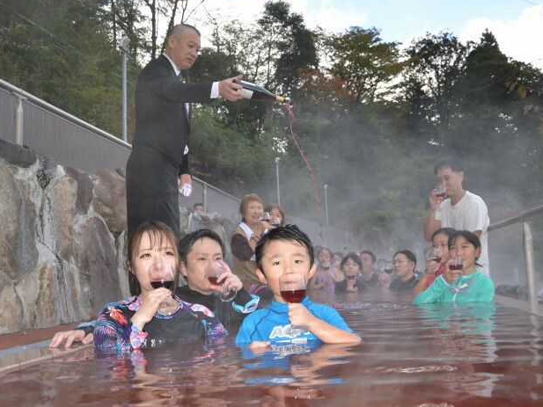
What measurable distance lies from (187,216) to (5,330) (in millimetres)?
6895

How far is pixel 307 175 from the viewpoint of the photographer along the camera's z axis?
5031 cm

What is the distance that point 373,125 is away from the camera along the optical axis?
57.2 meters

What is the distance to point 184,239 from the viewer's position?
14.4 ft

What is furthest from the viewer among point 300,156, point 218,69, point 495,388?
point 300,156

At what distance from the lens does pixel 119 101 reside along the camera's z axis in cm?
2608

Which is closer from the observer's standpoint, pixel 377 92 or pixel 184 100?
pixel 184 100

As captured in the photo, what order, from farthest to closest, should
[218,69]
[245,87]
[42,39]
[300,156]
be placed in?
[300,156] > [218,69] > [42,39] > [245,87]

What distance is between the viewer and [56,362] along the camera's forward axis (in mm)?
3119

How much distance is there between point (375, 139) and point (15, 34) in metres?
41.7

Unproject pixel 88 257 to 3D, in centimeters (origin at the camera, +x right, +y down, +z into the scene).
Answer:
(-191, 56, 706)

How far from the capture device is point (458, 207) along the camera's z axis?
21.2 feet

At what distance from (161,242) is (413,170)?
55.6 meters

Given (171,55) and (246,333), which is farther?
(171,55)

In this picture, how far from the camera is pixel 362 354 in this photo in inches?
110

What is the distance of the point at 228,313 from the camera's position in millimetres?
4727

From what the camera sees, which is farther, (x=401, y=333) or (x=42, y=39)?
(x=42, y=39)

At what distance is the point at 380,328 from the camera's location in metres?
4.07

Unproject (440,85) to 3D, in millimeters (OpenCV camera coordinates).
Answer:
(15525, -10836, 61187)

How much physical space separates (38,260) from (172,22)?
28.3 meters

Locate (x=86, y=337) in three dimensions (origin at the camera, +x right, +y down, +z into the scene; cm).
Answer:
(-102, 75, 374)

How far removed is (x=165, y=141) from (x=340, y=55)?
5016 centimetres

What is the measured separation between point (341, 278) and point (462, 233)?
280 inches
